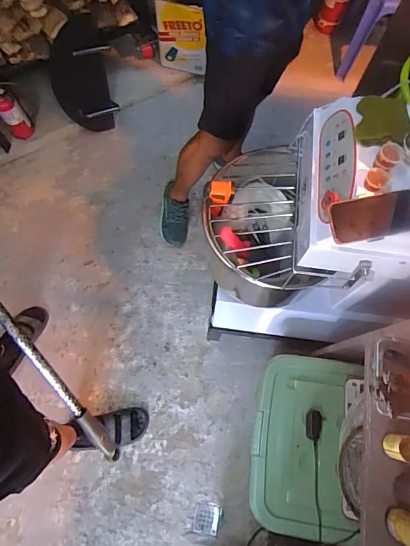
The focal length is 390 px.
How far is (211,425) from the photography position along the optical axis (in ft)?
4.77

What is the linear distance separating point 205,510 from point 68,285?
0.97m

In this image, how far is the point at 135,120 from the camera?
71.51 inches

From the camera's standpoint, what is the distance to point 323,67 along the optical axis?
193.7 centimetres

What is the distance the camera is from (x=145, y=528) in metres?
1.37

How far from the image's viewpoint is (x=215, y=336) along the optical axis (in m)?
1.52

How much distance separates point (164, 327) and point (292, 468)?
2.318 feet

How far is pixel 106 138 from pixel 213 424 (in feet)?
4.31

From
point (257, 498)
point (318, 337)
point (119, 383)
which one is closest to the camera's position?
point (257, 498)

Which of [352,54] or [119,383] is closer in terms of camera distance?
[119,383]

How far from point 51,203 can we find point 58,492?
44.50 inches

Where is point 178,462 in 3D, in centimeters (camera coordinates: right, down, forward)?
(-9.4, 67.4, 142.4)

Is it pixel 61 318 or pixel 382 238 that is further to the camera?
pixel 61 318

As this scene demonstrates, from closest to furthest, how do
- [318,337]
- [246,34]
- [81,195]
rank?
[246,34]
[318,337]
[81,195]

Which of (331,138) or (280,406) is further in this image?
(280,406)

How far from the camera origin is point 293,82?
198.4 centimetres

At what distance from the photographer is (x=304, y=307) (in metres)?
1.23

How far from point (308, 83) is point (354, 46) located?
0.27 metres

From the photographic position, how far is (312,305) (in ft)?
4.02

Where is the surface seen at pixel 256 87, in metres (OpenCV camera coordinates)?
(0.152, -0.545, 1.103)

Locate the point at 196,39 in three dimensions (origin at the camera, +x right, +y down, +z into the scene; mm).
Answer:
(-36, -1059, 1695)

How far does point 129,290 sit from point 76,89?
87.0 cm

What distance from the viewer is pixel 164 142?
179.2 centimetres
